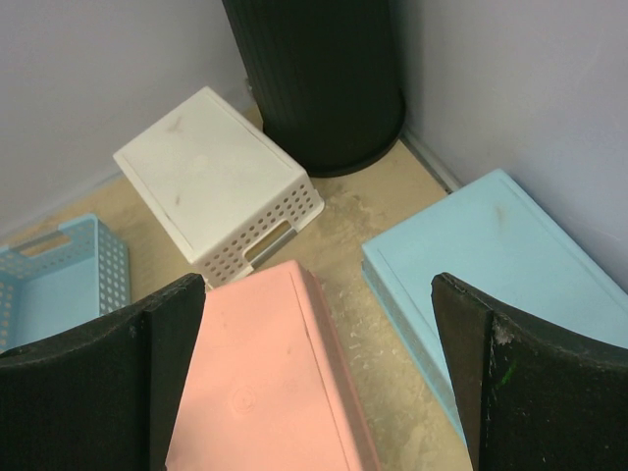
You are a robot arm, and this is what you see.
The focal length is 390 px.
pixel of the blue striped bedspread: Not in the image
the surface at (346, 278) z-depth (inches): 20.3
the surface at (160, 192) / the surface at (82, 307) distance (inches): 8.6
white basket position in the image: (212, 186)
